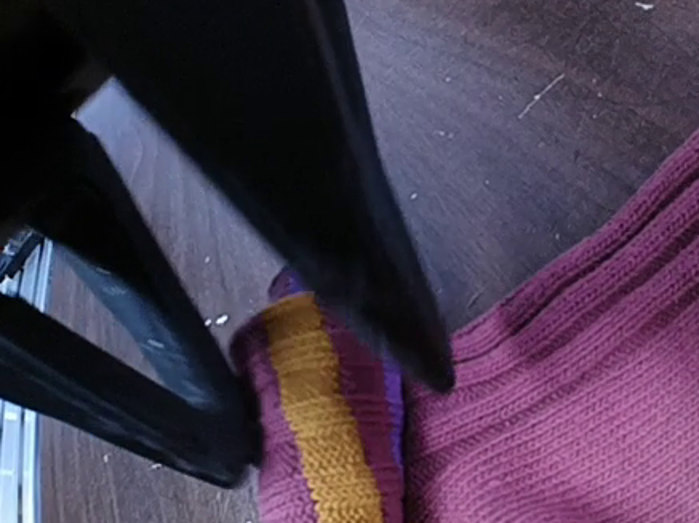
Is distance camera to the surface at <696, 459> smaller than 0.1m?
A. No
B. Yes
B

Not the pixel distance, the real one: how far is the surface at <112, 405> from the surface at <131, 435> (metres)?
0.006m.

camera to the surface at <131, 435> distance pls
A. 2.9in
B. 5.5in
A

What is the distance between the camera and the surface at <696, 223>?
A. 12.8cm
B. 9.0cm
B

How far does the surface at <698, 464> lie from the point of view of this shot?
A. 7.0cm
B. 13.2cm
A

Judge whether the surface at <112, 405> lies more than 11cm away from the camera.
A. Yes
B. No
B

